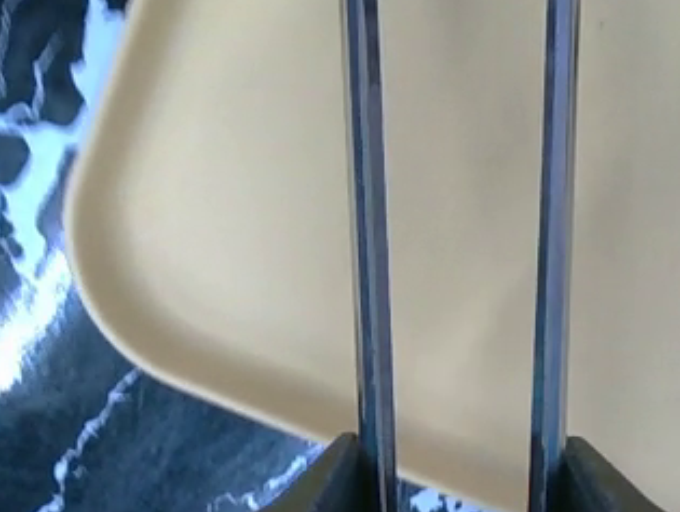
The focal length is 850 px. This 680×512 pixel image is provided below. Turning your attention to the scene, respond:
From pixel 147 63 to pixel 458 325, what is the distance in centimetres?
8.6

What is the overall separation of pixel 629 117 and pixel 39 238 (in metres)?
0.134

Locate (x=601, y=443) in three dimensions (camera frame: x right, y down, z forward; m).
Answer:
(0.062, 0.044, 0.191)

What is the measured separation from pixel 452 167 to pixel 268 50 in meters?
0.046

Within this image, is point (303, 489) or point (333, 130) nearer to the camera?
point (303, 489)

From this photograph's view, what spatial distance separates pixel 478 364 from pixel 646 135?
64 mm

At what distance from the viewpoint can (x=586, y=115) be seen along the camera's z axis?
18.3 cm

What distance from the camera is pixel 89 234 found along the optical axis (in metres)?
0.192

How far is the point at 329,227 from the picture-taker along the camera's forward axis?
0.192 m

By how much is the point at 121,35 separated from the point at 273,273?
0.186 feet

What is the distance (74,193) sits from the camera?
0.618ft

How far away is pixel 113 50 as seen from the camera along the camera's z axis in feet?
0.642

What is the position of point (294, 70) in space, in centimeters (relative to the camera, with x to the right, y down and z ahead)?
(-0.9, -3.9, 18.9)

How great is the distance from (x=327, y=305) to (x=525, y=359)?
4.7cm

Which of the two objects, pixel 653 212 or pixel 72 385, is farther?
pixel 72 385

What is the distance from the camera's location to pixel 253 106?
190 millimetres

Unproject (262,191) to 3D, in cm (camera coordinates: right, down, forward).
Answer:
(-1.6, -1.4, 19.3)

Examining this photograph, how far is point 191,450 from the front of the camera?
20.6 cm

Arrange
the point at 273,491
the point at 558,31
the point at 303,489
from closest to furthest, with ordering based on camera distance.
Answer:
the point at 303,489 < the point at 558,31 < the point at 273,491

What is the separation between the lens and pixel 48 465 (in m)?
0.210

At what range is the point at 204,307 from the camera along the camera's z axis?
0.644 ft

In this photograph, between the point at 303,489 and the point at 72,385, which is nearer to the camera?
the point at 303,489

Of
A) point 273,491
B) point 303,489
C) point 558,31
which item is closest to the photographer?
point 303,489
